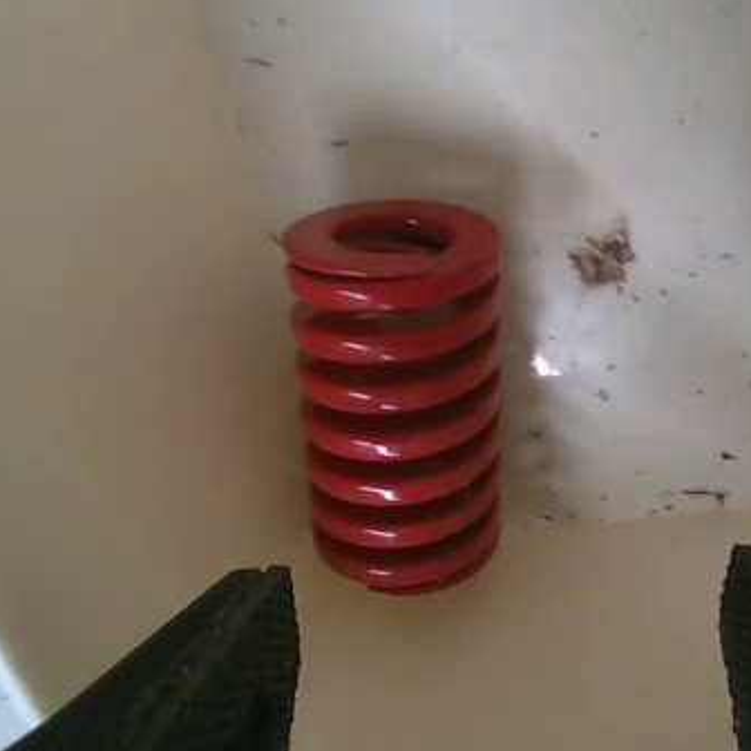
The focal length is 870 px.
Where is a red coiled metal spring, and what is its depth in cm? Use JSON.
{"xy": [394, 280], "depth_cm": 11.4}
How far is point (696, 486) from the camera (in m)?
0.14
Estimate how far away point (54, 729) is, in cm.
6.1
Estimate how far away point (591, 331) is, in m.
0.13
